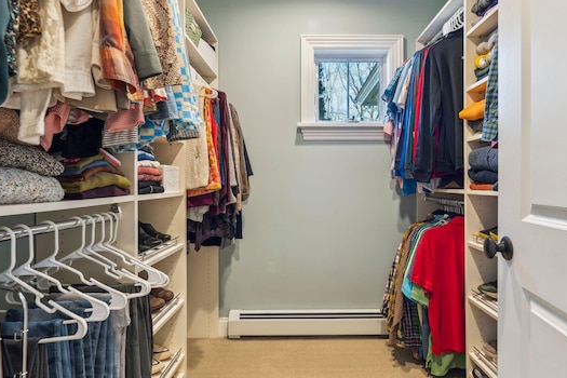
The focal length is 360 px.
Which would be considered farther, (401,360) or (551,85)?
(401,360)

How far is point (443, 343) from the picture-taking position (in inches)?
72.8

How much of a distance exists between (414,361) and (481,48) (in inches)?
68.9

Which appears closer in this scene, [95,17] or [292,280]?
[95,17]

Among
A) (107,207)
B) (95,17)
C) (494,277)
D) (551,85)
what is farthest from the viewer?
(494,277)

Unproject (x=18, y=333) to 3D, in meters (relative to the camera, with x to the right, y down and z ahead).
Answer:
(-0.51, 0.28, 0.72)

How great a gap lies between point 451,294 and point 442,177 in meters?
0.64

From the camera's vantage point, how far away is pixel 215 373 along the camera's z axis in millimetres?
2029

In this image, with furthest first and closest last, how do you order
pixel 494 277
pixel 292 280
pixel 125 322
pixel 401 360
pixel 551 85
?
pixel 292 280 > pixel 401 360 > pixel 494 277 > pixel 125 322 > pixel 551 85

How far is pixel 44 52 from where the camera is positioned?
2.37 ft

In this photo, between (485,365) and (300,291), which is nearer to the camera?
(485,365)

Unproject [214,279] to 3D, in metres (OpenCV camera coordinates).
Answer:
(-0.48, 0.63, 2.51)

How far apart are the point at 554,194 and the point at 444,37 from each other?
1.57 metres

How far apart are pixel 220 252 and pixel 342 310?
0.95 metres

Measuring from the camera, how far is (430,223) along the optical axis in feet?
7.00

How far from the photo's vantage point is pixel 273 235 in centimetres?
255

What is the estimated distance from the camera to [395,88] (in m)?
2.31

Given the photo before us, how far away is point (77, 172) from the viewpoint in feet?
3.61

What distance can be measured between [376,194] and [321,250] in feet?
1.82

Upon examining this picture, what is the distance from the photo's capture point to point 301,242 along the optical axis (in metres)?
2.55

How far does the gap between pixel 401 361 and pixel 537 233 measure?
1.66 m

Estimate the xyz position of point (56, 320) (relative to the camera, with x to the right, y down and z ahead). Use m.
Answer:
(-0.49, 0.29, 0.80)

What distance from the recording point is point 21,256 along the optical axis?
4.17 ft
